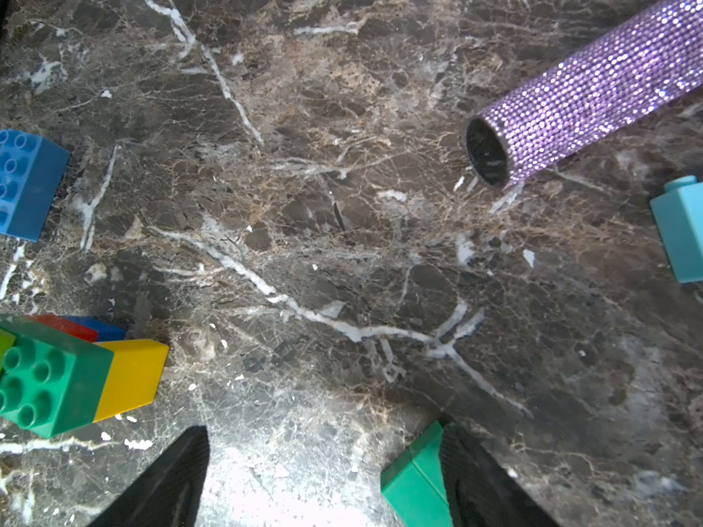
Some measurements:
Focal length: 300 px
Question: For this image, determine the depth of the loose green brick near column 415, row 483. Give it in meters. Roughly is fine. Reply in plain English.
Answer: The range from the camera to the loose green brick near column 415, row 483 is 0.13 m.

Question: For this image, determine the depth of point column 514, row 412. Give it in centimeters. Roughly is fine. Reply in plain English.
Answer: Looking through the camera, point column 514, row 412 is about 15 cm away.

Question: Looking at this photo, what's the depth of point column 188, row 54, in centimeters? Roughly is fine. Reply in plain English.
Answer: Relative to the camera, point column 188, row 54 sits at a depth of 20 cm.

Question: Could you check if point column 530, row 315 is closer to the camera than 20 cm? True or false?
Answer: True.

